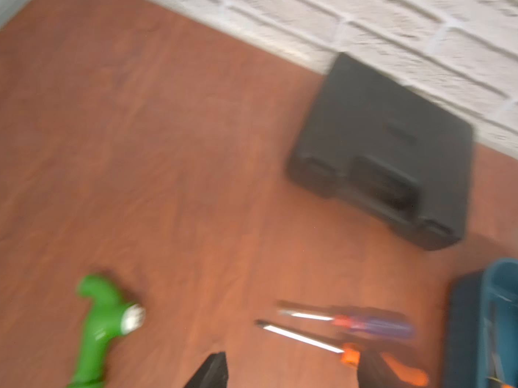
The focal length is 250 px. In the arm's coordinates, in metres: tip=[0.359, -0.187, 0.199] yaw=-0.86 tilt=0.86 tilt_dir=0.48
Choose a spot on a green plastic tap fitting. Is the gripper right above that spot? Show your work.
Green plastic tap fitting: at (115, 317)
Going straight down, the gripper lands at: (251, 332)
Offset right in the image ≈ -0.124 m
Offset up in the image ≈ 0.015 m
Image right, in the arm's axes = (cos(yaw), sin(yaw)) = (cos(-0.86), sin(-0.86)) = (0.652, -0.758)
Image up, in the arm's axes = (-sin(yaw), cos(yaw)) = (0.758, 0.652)
Move = offset right * image right + offset up * image up = -0.124 * (0.652, -0.758) + 0.015 * (0.758, 0.652) = (-0.069, 0.104) m
New position = tip + move = (0.359, -0.187) + (-0.069, 0.104) = (0.290, -0.083) m
Length of the move = sqrt((-0.069)^2 + 0.104^2) = 0.125 m
Lined up (within 0.02 m)? 0.125 >= 0.02, so no
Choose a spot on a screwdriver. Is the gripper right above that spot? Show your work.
Screwdriver: at (411, 375)
Going straight down, the gripper lands at: (251, 332)
Offset right in the image ≈ 0.178 m
Offset up in the image ≈ -0.044 m
Image right, in the arm's axes = (cos(yaw), sin(yaw)) = (cos(-0.86), sin(-0.86)) = (0.652, -0.758)
Image up, in the arm's axes = (-sin(yaw), cos(yaw)) = (0.758, 0.652)
Move = offset right * image right + offset up * image up = 0.178 * (0.652, -0.758) + (-0.044) * (0.758, 0.652) = (0.083, -0.164) m
New position = tip + move = (0.359, -0.187) + (0.083, -0.164) = (0.442, -0.351) m
Length of the move = sqrt(0.083^2 + (-0.164)^2) = 0.184 m
Lined up (within 0.02 m)? 0.184 >= 0.02, so no
